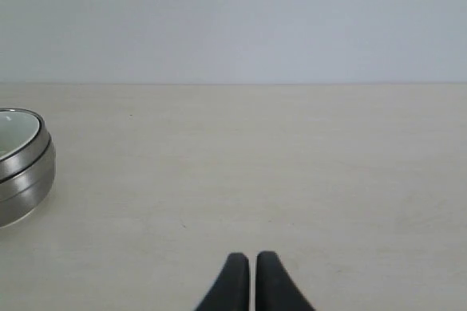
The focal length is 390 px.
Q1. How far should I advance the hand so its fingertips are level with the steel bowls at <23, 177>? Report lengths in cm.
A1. The steel bowls at <23, 177> lies ahead of the gripper tips, along the gripper axis, by 24.1 cm.

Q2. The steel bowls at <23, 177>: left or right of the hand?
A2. In this image, the steel bowls at <23, 177> sits on the gripper's left.

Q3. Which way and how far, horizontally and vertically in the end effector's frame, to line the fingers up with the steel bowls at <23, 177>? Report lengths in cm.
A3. To center the steel bowls at <23, 177> on the tool axis, the gripper moves 20.8 cm left and 5.7 cm down.

